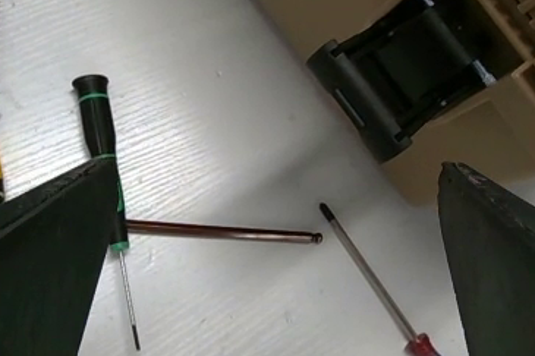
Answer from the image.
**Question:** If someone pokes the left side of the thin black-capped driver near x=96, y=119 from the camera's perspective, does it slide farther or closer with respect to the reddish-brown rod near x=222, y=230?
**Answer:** closer

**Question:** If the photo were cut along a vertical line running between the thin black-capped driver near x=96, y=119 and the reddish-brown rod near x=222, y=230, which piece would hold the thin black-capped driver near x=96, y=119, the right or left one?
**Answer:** left

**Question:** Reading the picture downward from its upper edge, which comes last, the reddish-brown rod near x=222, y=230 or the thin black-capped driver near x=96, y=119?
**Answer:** the reddish-brown rod

